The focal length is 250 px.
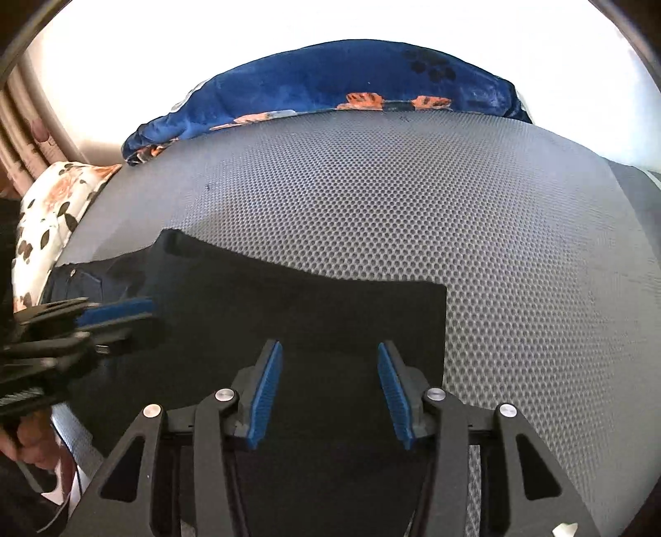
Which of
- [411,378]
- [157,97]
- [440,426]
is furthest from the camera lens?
[157,97]

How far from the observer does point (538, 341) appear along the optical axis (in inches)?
5.37

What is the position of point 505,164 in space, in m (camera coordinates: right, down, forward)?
(0.212, -0.140, 0.228)

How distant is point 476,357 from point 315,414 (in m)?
0.11

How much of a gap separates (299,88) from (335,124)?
0.276 feet

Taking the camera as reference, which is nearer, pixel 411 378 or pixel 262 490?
pixel 411 378

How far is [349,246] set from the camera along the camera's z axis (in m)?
0.21

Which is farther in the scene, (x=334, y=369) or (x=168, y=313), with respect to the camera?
(x=168, y=313)

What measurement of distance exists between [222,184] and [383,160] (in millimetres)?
200

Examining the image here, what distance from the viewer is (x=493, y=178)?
219mm

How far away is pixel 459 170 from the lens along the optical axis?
231 mm

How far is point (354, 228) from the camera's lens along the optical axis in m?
0.21

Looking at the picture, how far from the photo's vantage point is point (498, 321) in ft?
0.50

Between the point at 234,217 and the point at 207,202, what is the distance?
0.06m

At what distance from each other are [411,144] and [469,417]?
29.3 centimetres

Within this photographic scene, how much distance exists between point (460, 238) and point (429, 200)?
50mm

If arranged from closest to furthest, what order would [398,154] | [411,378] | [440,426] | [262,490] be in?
1. [440,426]
2. [411,378]
3. [262,490]
4. [398,154]

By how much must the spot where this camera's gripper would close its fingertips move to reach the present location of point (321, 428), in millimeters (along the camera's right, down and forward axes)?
(-5, 51, 6)

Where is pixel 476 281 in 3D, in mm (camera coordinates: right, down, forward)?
(113, 1, 171)

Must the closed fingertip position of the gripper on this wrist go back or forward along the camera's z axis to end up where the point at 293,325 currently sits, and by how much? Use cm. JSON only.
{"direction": "forward", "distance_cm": 3.9}

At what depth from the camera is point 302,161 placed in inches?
10.99

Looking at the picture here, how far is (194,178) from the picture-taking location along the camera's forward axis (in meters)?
0.32

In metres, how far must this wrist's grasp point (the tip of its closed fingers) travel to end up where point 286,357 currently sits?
0.04

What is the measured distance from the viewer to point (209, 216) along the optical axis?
264 mm

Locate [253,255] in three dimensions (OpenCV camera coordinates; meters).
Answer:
(-0.066, -0.023, 0.220)

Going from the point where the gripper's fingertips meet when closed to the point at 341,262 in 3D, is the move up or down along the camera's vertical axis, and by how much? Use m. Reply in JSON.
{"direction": "up", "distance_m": 0.051}

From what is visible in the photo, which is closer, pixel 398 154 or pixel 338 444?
pixel 338 444
